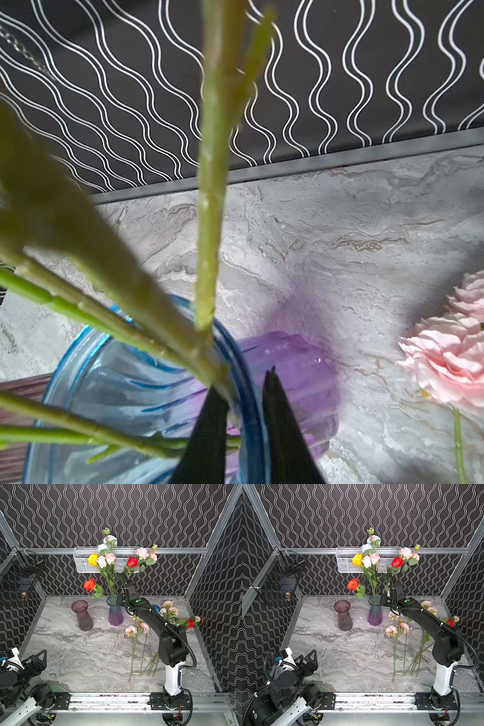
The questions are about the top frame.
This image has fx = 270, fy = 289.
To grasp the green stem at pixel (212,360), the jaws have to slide left.
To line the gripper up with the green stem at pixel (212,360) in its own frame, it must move 1.2 centimeters up.
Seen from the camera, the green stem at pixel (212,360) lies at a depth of 9.1 centimeters.
